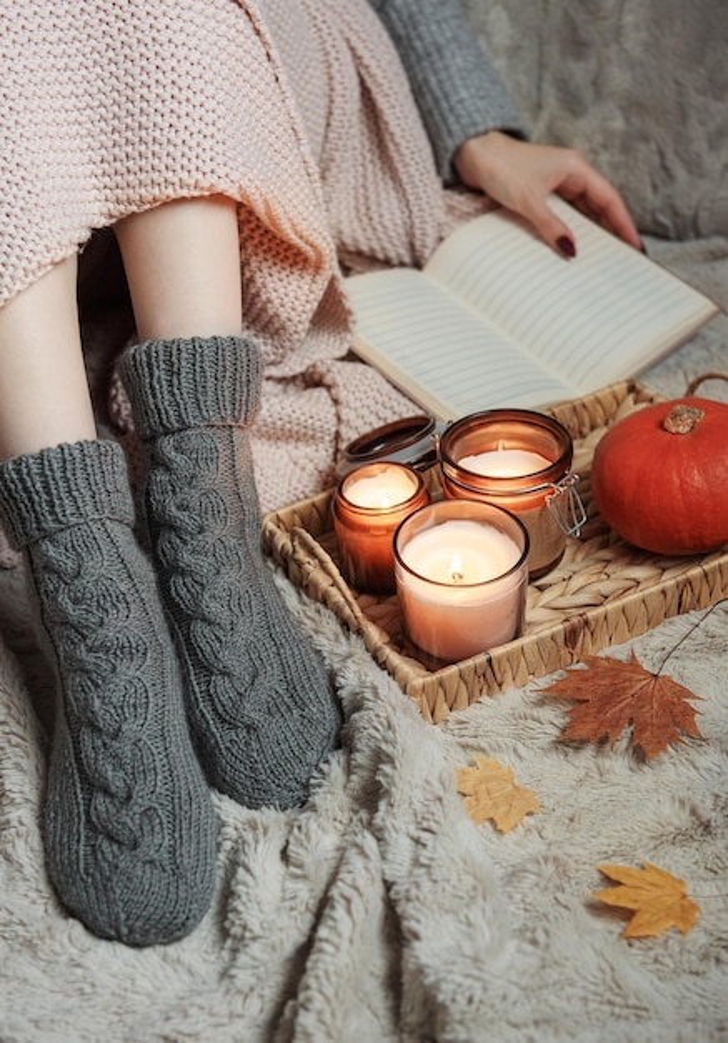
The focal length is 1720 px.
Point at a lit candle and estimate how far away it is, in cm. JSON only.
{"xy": [517, 475], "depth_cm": 114.0}
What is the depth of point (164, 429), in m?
1.086
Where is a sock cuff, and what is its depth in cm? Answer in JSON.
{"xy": [192, 384], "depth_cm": 108.2}
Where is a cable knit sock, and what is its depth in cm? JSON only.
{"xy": [227, 573], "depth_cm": 107.3}
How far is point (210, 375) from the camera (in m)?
1.085
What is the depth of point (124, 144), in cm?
107.5
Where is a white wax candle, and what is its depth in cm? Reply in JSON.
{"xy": [460, 588], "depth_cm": 103.7}
